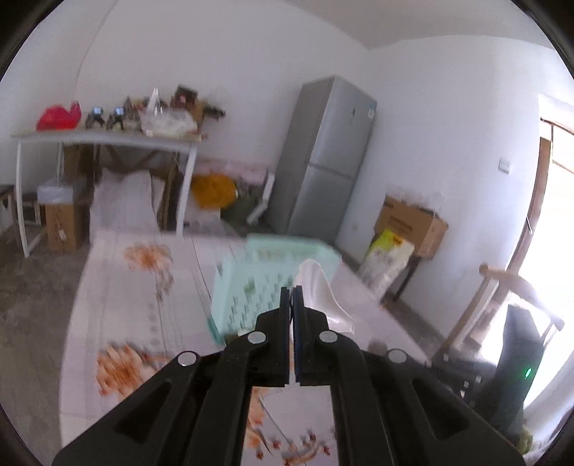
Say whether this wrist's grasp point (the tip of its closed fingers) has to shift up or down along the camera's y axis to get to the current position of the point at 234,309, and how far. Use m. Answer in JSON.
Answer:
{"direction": "down", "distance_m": 0.053}

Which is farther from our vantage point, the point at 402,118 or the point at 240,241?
the point at 402,118

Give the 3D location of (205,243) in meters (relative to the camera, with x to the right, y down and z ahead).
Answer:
(-0.210, 0.006, 0.541)

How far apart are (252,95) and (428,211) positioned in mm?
1900

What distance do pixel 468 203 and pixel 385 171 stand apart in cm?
85.2

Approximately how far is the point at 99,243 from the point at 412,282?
1.875 meters

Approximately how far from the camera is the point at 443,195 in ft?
4.014

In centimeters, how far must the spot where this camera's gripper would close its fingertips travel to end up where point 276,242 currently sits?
20.8

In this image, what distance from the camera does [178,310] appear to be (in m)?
0.313

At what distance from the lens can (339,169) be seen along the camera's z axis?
1959 mm

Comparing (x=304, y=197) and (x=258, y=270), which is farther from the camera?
(x=304, y=197)

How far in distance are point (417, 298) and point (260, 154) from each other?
200.5cm

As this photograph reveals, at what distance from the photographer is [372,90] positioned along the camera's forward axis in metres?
1.928

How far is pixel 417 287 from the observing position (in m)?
1.499

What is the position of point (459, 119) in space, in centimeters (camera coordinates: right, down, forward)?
(137.4, -97.5, 115.8)

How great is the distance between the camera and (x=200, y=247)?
0.516 metres

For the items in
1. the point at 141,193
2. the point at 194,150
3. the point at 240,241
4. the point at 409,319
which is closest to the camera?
the point at 240,241

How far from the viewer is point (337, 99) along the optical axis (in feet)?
5.313

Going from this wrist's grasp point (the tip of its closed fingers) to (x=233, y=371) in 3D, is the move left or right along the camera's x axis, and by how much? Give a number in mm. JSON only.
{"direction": "left", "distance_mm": 17}

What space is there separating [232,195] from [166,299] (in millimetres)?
1567

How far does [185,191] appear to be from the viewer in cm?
91.8

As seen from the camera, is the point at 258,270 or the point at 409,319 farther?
the point at 409,319

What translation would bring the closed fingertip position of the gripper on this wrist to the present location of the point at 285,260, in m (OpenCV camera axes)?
(-0.003, -0.011, 0.145)

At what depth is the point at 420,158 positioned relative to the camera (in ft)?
4.959

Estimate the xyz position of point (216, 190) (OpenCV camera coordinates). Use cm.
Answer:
(-56.5, -40.8, 167.0)

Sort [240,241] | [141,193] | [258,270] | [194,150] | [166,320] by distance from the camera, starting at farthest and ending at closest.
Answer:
[141,193] > [194,150] > [240,241] > [166,320] > [258,270]

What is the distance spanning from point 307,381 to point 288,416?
0.690ft
